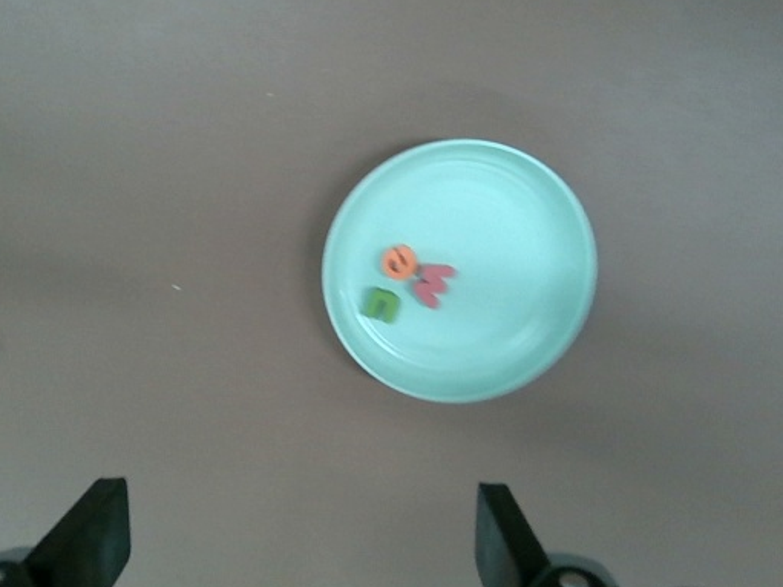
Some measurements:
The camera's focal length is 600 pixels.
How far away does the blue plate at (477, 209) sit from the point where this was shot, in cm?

44.1

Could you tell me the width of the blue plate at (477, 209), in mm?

201

